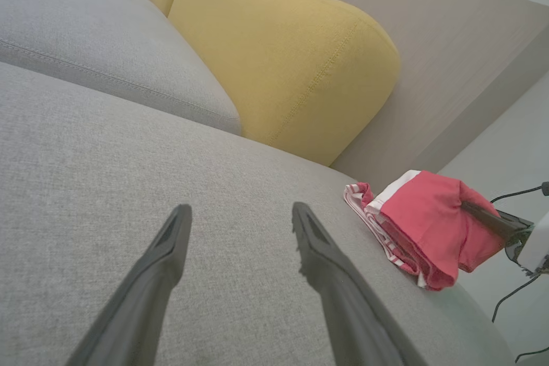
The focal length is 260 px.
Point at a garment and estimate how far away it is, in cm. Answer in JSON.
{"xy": [435, 241], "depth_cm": 32.1}
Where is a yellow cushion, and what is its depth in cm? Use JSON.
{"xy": [296, 51], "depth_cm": 59.2}
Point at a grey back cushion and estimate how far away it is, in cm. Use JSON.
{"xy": [94, 37], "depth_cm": 44.3}
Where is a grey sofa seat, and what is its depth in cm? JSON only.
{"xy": [53, 168], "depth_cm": 16.2}
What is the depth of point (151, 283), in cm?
6.8
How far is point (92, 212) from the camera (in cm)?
15.3
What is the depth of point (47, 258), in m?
0.123
